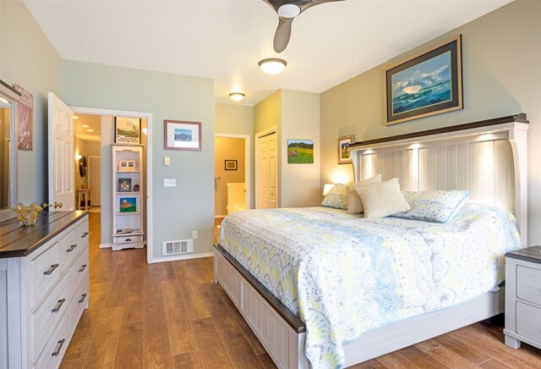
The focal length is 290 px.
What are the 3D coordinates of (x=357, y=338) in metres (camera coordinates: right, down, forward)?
(0.48, 0.84, 1.58)

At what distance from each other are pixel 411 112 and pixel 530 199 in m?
1.41

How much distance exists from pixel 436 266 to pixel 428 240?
0.16m

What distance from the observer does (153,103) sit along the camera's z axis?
389 centimetres

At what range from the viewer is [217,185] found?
8.20m

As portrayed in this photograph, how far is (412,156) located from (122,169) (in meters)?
4.29

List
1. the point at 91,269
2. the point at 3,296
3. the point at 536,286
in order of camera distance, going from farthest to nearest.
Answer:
the point at 91,269 → the point at 536,286 → the point at 3,296

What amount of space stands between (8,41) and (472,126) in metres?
3.68

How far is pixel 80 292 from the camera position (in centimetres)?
222

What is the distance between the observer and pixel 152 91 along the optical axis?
153 inches

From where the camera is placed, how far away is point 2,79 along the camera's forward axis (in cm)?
200

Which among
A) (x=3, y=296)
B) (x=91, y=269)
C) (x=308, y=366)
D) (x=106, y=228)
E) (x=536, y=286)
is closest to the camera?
(x=3, y=296)

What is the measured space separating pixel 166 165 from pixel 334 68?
2.61m

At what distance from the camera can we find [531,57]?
2.24 m

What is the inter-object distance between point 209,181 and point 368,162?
7.33ft

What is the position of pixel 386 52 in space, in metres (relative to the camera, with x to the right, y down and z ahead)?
(1.33, -1.51, 3.29)

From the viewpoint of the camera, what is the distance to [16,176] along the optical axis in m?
2.13

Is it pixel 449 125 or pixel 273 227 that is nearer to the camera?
pixel 273 227

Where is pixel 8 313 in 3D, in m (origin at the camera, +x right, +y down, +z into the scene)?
(-1.06, 0.52, 1.16)

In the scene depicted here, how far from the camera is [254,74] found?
13.2 feet

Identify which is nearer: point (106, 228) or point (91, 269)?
point (91, 269)

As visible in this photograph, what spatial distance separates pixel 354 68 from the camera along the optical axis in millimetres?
3758
